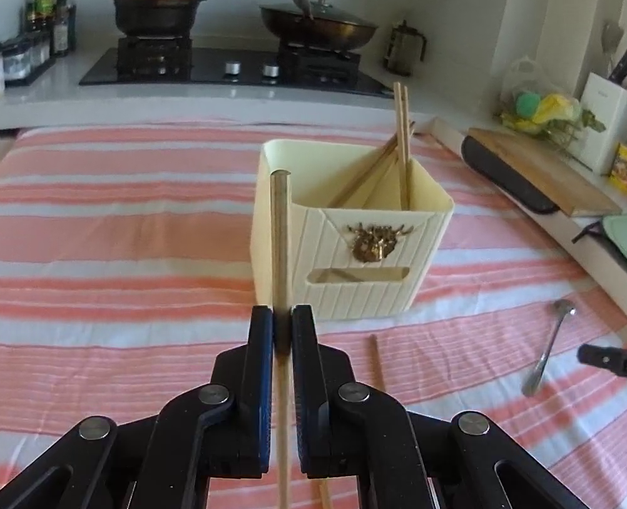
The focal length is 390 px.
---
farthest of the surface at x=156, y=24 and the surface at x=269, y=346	the surface at x=156, y=24
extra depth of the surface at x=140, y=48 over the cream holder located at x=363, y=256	43 cm
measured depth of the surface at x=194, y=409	8 cm
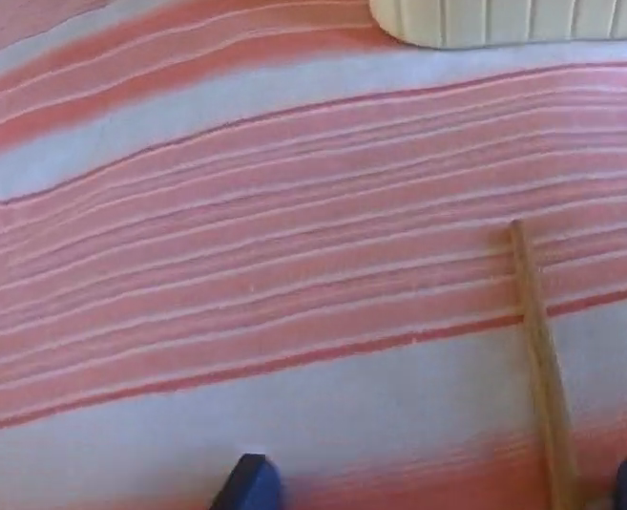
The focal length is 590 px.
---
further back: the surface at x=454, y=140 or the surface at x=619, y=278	the surface at x=454, y=140
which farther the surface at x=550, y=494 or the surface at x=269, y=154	the surface at x=269, y=154
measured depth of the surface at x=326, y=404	13 cm
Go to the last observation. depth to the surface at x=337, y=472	12 cm
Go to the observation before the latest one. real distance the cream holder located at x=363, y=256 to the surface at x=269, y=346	22 cm
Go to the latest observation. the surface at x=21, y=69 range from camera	24 cm
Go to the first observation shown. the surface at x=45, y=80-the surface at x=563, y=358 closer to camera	the surface at x=563, y=358
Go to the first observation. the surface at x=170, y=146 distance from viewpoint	57 cm
